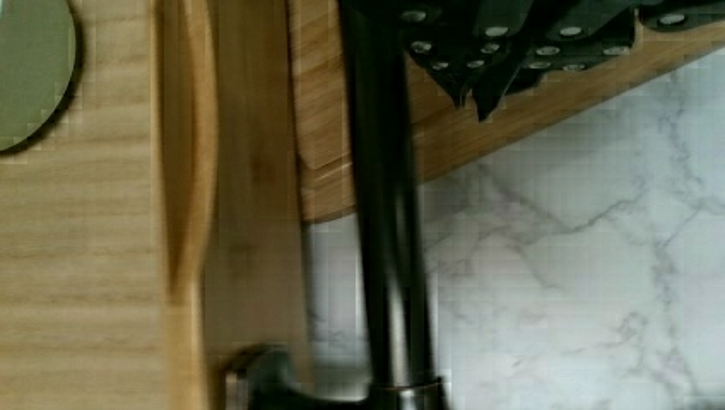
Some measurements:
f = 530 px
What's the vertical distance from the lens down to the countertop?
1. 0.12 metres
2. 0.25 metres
2. 0.25 metres
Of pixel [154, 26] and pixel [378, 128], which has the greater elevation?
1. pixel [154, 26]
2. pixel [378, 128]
1. pixel [154, 26]
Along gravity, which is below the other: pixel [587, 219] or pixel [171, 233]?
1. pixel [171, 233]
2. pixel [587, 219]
2. pixel [587, 219]
